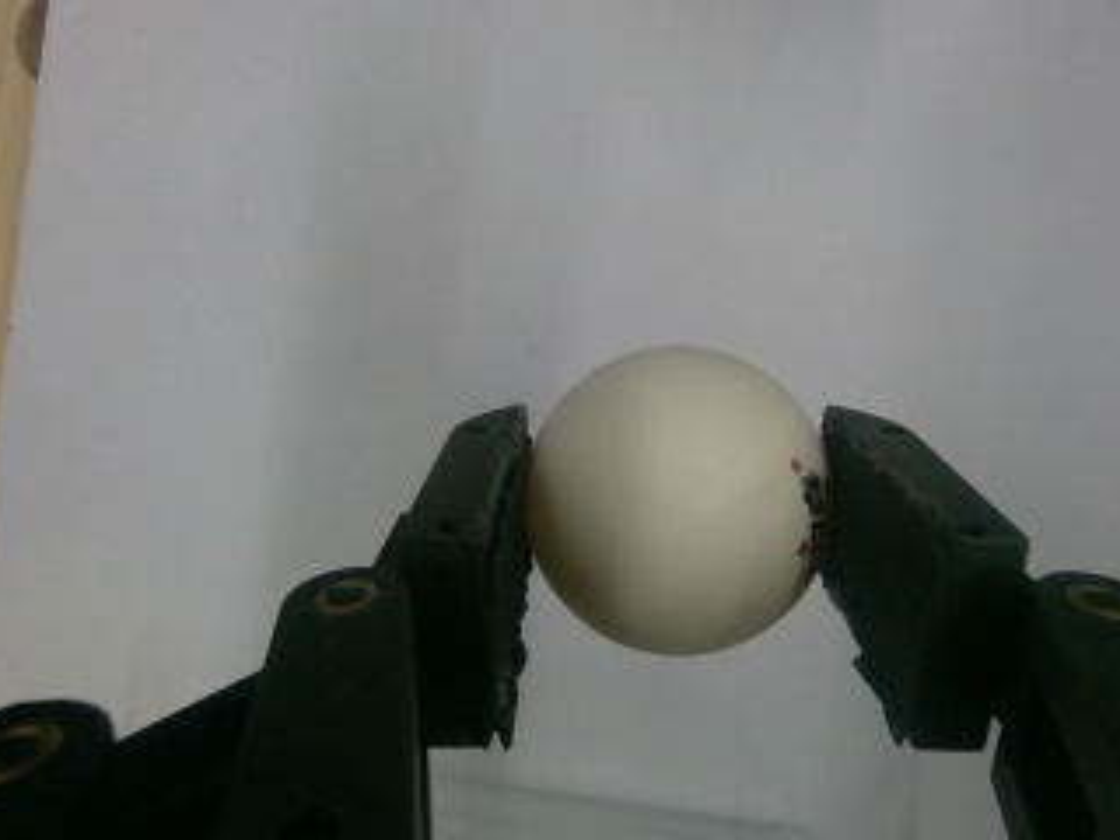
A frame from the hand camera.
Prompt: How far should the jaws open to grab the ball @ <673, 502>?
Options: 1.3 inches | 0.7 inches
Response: 1.3 inches

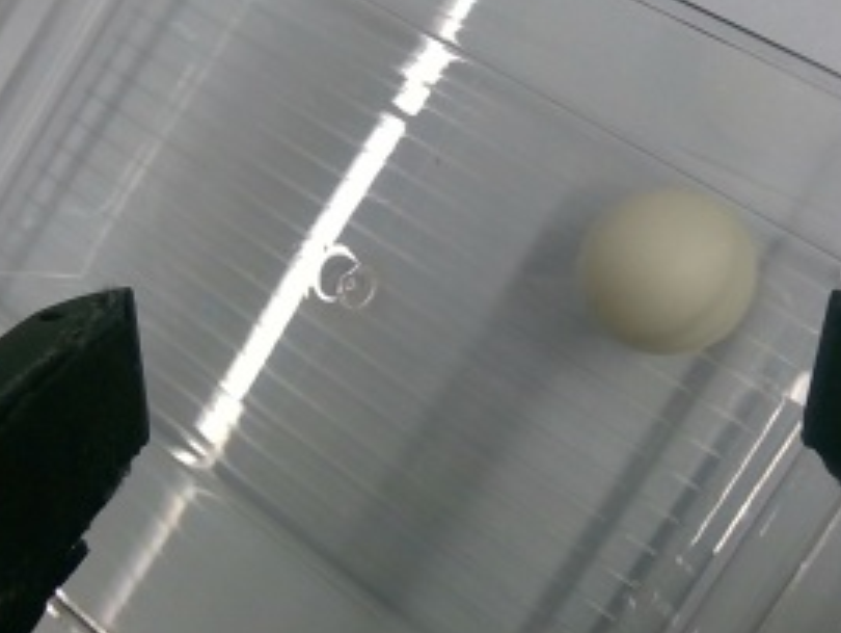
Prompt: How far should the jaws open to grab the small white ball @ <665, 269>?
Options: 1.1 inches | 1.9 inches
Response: 1.9 inches

